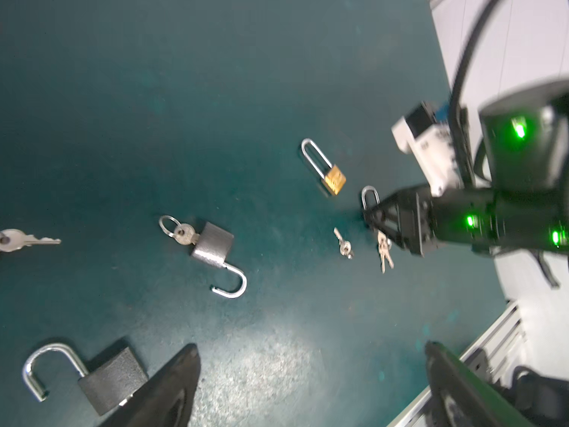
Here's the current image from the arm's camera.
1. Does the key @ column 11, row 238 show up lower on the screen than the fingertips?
No.
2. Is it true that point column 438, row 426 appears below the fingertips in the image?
Yes.
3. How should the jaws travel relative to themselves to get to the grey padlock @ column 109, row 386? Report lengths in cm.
The end effector reaches the grey padlock @ column 109, row 386 with its fingertips after moving 13.8 centimetres left, 8.9 centimetres down and 4.6 centimetres forward.
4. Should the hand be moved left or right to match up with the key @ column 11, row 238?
With the gripper as reference, the key @ column 11, row 238 sits to the left.
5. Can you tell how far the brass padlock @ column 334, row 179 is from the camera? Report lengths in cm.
Along the camera's viewing axis, the brass padlock @ column 334, row 179 is 32.6 centimetres out.
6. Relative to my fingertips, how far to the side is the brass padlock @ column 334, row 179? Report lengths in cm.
The off-center distance of the brass padlock @ column 334, row 179 from the gripper centerline is 3.3 centimetres right.
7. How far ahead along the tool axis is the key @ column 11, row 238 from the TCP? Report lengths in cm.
Ignoring sideways offset, the key @ column 11, row 238 is ahead of the fingertips along the gripper's pointing direction by 8.3 centimetres.
